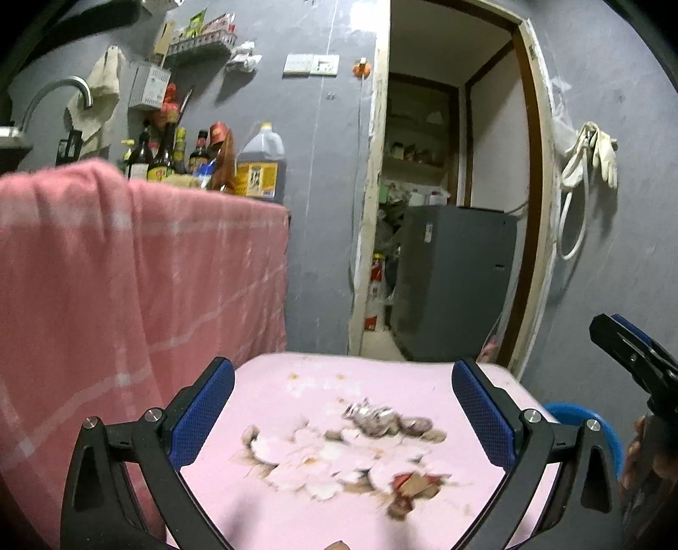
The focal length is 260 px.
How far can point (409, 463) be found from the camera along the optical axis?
0.203 m

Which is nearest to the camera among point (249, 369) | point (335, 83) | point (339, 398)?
point (339, 398)

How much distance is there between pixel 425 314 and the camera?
3.935 feet

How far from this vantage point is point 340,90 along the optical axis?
2.089 feet

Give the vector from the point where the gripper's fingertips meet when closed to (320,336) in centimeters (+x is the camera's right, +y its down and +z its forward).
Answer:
(-6.2, 12.8, 69.0)

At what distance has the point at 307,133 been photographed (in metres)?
0.671

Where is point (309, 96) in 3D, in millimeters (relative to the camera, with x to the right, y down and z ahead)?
(-95, -578, 639)

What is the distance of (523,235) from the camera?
1.086 m

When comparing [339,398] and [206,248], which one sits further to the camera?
[339,398]

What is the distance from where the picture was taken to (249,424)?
23.9cm

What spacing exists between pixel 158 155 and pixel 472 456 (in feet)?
2.784

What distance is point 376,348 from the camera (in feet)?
5.023

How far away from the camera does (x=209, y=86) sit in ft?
2.003

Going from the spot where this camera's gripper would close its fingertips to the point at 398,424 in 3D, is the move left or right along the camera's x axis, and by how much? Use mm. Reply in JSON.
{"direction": "right", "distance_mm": 68}

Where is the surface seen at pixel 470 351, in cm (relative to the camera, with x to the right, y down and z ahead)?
(70.8, 36.4, 126.6)

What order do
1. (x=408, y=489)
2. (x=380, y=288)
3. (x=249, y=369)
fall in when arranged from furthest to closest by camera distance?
(x=380, y=288)
(x=249, y=369)
(x=408, y=489)

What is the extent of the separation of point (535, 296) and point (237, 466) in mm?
1078

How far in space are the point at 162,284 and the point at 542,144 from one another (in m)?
1.239

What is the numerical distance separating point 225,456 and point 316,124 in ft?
2.621

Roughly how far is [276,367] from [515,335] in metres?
1.005

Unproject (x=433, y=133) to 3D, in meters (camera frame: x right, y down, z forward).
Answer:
(0.776, -1.269, 1.813)

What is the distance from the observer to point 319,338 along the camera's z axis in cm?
82.1

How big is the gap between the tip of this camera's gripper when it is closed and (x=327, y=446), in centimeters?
16.0

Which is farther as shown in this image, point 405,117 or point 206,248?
point 405,117

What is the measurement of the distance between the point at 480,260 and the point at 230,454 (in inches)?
50.09

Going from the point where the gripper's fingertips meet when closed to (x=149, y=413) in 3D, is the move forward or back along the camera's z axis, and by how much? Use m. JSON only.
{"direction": "back", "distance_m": 0.070}
